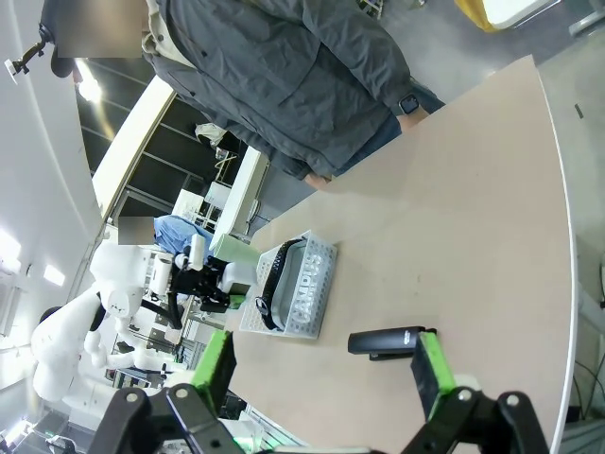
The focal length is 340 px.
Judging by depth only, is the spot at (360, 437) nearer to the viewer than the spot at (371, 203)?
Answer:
Yes
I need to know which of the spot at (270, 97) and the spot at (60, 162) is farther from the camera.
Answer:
The spot at (60, 162) is more distant.
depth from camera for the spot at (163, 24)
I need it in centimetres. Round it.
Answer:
Around 60 centimeters.
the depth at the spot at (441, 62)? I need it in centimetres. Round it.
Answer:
Looks like 205 centimeters.
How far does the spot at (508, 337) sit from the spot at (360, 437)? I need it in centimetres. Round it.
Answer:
About 26 centimeters.
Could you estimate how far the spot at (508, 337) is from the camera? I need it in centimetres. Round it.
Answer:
It's about 29 centimeters away.
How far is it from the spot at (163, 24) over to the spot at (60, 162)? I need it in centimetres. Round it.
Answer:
It's about 295 centimeters.
